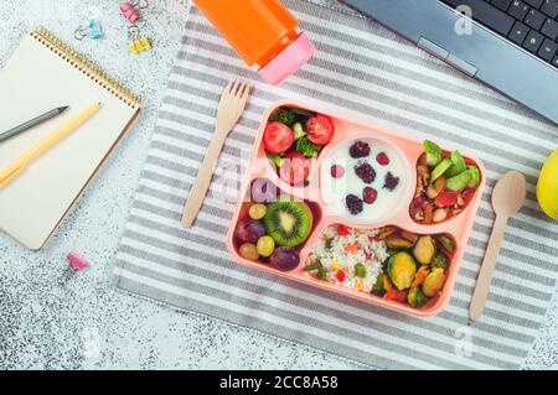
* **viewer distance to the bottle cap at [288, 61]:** 0.99 m
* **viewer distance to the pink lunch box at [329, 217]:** 1.01 m
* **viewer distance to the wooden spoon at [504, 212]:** 1.05 m
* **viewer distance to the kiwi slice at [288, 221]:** 1.01 m
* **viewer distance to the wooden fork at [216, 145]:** 1.06 m
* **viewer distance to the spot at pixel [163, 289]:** 1.07 m
